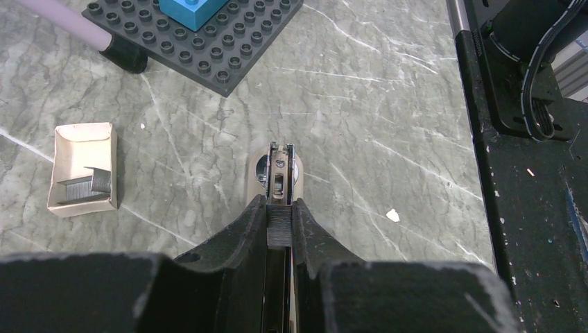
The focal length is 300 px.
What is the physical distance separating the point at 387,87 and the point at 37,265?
0.840 ft

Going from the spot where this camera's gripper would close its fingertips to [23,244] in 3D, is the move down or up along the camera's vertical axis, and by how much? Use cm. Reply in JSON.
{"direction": "down", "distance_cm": 2.5}

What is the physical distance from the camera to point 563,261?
0.689 ft

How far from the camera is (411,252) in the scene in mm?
197

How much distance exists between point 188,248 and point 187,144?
0.228ft

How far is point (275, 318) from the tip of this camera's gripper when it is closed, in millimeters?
55

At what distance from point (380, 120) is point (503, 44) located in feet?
0.47

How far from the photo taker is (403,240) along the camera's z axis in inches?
7.85

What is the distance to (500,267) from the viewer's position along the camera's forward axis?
205 millimetres

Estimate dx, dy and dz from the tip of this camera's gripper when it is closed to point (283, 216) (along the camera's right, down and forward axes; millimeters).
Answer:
(1, 8, 11)

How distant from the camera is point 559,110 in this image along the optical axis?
0.26m

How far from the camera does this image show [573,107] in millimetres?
273

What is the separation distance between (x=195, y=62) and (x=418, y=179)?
18.6 cm

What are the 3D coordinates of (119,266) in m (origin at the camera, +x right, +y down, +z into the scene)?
(-0.020, 0.011, 0.034)

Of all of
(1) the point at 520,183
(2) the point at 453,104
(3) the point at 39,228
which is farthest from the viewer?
(2) the point at 453,104

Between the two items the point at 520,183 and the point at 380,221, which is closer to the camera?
the point at 380,221

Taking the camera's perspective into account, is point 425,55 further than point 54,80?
Yes

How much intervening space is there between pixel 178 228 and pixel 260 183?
2.23 inches

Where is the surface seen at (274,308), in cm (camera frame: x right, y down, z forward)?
(-0.9, 6.7, 14.4)

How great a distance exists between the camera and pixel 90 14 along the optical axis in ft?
0.73

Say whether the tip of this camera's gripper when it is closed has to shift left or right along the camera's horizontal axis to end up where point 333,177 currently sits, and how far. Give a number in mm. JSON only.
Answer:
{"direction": "right", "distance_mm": 34}

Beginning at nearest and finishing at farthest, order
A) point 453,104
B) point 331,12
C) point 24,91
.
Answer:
point 24,91 → point 453,104 → point 331,12

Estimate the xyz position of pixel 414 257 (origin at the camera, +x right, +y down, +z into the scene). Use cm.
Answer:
(8.0, 5.9, 19.6)

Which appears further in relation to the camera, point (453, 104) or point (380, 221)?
point (453, 104)

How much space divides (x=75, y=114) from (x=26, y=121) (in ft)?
0.09

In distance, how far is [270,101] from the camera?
0.23m

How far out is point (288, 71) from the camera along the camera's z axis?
0.793 ft
